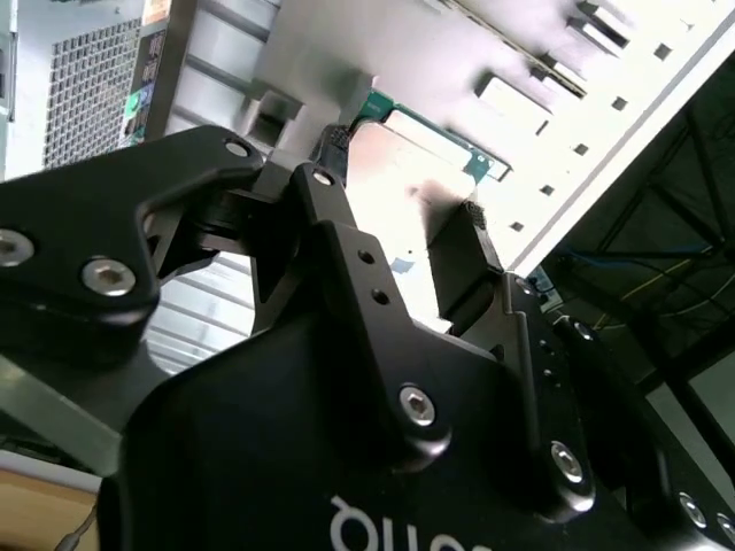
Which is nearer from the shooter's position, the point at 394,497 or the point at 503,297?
the point at 394,497

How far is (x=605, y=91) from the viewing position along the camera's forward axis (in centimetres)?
32.8

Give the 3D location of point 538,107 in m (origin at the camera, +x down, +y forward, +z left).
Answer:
(-0.118, 0.320, -0.122)

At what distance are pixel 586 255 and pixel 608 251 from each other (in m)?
0.072

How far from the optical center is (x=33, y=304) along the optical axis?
0.185 feet

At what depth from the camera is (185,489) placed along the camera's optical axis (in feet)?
0.172

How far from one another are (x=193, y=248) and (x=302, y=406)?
2.20 inches

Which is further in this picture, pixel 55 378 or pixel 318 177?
pixel 318 177

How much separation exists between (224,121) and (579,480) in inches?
13.50

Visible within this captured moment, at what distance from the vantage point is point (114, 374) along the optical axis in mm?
65

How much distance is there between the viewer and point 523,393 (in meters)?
0.087

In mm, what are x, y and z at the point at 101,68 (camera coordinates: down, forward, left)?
(-107, 235, 137)

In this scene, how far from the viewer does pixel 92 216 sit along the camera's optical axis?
7.1cm

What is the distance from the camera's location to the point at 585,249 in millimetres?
1349

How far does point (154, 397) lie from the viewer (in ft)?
0.201

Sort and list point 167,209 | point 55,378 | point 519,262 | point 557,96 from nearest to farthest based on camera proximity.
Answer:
point 55,378
point 167,209
point 557,96
point 519,262

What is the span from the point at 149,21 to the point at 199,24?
47 mm
